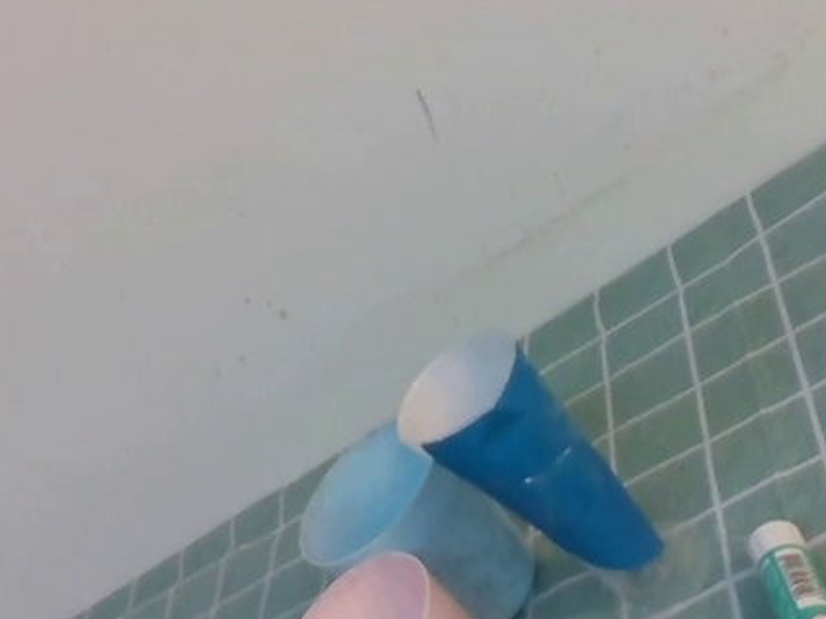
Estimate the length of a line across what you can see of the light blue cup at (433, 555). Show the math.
Actual span ≈ 10.7 cm
Edge pixels: (325, 474), (513, 615)
Span in pixels = √((513 − 325)² + (615 − 474)²) = 235 px
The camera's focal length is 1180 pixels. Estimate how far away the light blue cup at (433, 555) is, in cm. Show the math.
Distance = focal length × actual span ÷ span in pixels = 1180 × 10.7 ÷ 235 = 53.7 cm
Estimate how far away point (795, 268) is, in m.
0.547
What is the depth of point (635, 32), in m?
0.565
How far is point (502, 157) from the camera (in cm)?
60.4
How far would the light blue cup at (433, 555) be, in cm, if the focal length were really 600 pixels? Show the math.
Distance = focal length × actual span ÷ span in pixels = 600 × 10.7 ÷ 235 = 27.3 cm
